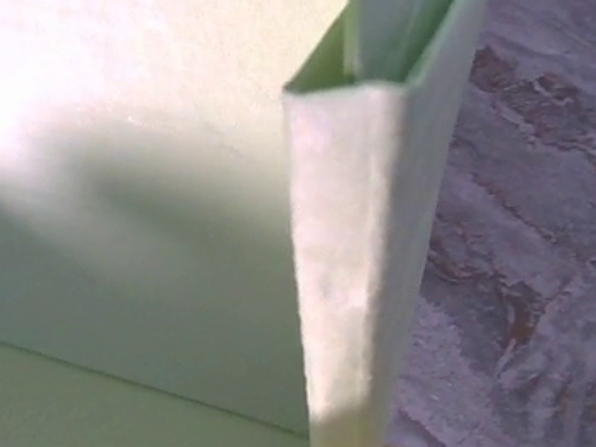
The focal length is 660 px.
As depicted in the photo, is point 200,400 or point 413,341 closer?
point 200,400

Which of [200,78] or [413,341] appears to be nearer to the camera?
[200,78]

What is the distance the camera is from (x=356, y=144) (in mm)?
47

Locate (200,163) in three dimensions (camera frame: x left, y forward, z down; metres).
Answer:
(0.016, 0.110, -0.010)

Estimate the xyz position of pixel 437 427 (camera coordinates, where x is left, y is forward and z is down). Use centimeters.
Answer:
(-6.4, 29.8, 9.4)

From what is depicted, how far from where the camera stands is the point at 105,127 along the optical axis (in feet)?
0.365

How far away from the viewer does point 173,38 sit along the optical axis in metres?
0.100

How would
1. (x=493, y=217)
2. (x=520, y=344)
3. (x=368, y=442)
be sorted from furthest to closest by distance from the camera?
(x=493, y=217) → (x=520, y=344) → (x=368, y=442)

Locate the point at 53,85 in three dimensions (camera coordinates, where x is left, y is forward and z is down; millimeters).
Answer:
(40, 110, -22)

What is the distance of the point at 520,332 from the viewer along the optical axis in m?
0.314

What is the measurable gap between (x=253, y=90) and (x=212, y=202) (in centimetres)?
2.2

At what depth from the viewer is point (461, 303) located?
32.2 centimetres

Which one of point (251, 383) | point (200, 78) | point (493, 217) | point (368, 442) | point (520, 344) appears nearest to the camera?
point (368, 442)

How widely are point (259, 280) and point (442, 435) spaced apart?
0.211m

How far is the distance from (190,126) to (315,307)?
6.1 cm

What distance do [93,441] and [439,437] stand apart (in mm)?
200

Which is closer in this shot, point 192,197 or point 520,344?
point 192,197

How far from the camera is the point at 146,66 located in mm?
104

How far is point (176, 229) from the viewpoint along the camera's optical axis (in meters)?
0.118

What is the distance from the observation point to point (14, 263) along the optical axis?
134 millimetres

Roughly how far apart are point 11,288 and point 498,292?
0.245 metres

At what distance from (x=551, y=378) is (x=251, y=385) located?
0.718 ft

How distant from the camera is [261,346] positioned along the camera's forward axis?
12.6 centimetres
